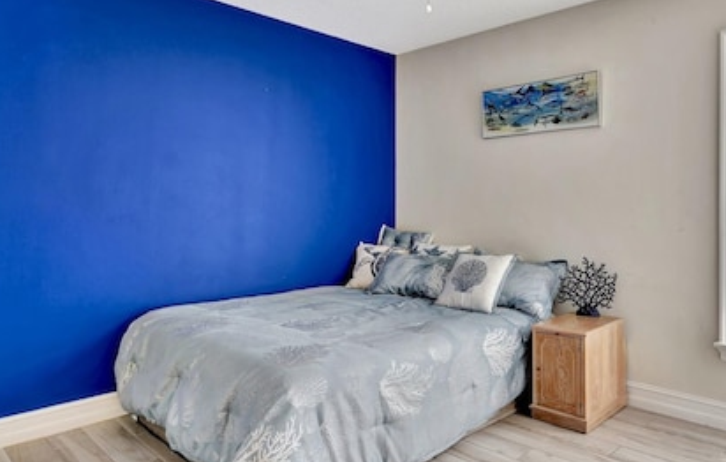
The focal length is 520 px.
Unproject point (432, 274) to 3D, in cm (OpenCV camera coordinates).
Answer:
(46, 28, 334)

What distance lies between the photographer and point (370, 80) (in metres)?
4.35

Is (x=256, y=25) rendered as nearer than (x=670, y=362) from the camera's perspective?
No

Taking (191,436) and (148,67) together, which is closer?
(191,436)

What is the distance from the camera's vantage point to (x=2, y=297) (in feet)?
9.11

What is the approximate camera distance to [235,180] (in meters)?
3.59

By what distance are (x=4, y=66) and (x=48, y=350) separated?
1.43m

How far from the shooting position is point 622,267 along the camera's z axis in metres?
3.00

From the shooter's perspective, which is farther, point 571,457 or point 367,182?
point 367,182

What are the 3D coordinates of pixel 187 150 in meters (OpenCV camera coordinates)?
(-1.07, -0.49, 3.38)

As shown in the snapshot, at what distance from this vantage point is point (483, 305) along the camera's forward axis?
293cm

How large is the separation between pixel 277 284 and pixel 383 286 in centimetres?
79

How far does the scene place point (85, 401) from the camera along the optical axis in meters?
3.01

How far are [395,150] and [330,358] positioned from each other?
8.97 feet

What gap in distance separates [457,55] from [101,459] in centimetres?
339

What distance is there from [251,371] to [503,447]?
132 centimetres

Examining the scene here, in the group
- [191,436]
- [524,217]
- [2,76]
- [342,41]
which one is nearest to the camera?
[191,436]

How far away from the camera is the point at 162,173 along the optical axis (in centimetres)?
329

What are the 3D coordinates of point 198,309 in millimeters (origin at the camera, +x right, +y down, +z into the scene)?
(-911, 444, 3049)

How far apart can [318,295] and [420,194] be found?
130 cm

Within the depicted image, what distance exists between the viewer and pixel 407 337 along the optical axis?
242 cm

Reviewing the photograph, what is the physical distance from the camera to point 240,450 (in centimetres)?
188

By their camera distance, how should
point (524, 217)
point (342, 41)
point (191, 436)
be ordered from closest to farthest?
point (191, 436) < point (524, 217) < point (342, 41)
